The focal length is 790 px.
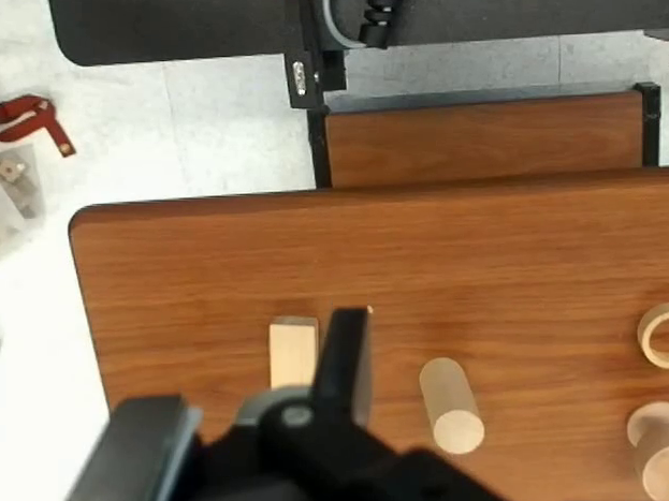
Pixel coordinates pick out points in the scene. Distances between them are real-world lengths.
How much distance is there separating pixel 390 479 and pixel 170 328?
482 millimetres

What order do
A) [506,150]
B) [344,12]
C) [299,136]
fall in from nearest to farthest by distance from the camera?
[344,12] → [506,150] → [299,136]

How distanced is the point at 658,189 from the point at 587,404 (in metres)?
0.16

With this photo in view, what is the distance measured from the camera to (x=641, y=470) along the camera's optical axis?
49.1 cm

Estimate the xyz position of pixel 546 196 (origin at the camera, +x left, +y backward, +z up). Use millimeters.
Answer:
(-136, -493, 35)

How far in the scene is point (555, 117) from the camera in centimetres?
114.6

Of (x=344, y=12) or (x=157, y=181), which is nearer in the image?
(x=344, y=12)

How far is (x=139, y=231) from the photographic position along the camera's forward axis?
54.2cm

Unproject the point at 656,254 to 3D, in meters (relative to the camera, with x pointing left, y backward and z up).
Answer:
(-0.211, -0.494, -0.003)

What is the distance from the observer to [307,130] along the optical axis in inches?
51.90

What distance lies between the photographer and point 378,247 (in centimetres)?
52.1

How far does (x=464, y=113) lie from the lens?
1.16 metres

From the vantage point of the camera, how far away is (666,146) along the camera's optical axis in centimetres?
126.0

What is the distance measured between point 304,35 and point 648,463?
35.1 cm

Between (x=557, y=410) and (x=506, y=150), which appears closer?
(x=557, y=410)

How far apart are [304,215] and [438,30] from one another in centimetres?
14.7

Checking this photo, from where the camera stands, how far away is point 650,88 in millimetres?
1180

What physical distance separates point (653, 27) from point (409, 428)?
1.048ft

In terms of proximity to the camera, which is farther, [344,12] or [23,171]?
[23,171]

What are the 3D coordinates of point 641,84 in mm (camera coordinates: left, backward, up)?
(-491, -1207, 268)

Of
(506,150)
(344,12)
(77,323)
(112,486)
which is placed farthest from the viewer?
(77,323)

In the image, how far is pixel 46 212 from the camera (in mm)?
1437

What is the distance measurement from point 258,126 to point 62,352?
1.842 feet
